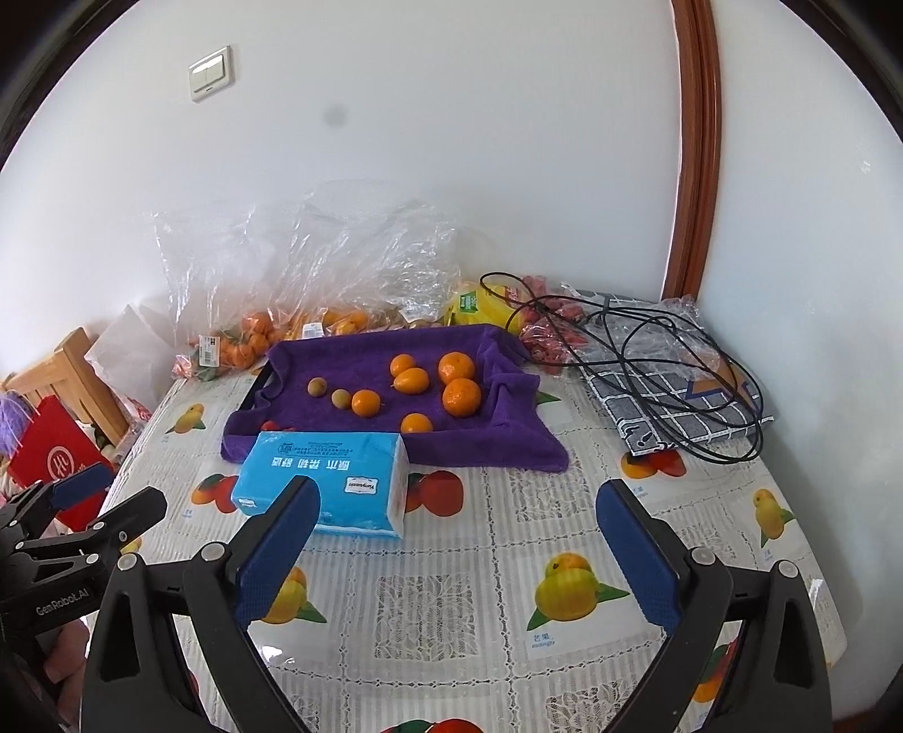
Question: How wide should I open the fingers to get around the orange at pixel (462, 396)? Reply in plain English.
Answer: Approximately 44 millimetres.

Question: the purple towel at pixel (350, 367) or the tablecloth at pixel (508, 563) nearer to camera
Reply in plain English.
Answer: The tablecloth is in front.

